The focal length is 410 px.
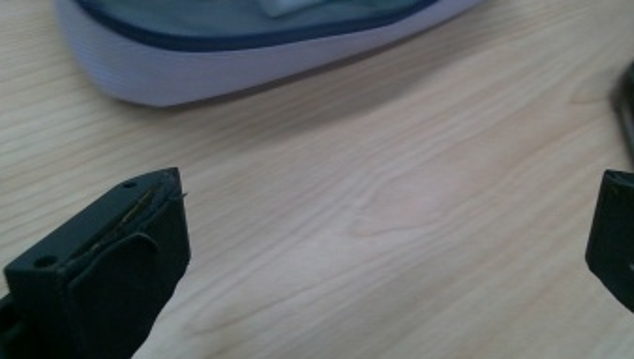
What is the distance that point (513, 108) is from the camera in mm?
176

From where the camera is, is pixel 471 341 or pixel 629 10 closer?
pixel 471 341

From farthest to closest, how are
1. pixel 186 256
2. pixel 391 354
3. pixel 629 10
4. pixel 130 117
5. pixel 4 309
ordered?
pixel 629 10
pixel 130 117
pixel 391 354
pixel 186 256
pixel 4 309

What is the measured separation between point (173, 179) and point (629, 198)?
0.081 meters

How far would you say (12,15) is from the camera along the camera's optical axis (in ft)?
0.613

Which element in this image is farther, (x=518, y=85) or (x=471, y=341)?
(x=518, y=85)

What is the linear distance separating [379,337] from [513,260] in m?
0.055

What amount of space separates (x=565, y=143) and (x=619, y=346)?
82 millimetres

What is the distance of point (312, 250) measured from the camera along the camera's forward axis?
0.134 meters

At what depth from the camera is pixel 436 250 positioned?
0.136 m

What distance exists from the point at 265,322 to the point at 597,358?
10.2cm

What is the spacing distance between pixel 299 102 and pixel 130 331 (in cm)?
11.9

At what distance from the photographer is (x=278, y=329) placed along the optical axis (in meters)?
0.120

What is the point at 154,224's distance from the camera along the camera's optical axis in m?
0.072

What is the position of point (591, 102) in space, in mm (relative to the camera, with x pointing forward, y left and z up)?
(182, -130, 36)

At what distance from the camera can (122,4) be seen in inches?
7.09

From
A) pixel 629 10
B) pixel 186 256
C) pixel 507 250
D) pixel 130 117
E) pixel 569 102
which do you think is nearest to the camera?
pixel 186 256

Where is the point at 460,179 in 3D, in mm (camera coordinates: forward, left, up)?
(153, -55, 0)

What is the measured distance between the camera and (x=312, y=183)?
0.486ft

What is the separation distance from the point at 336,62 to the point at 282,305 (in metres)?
0.111

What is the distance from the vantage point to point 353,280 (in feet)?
0.423

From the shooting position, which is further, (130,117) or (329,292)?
(130,117)

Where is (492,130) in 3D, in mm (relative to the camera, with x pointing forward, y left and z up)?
(168, -75, 21)
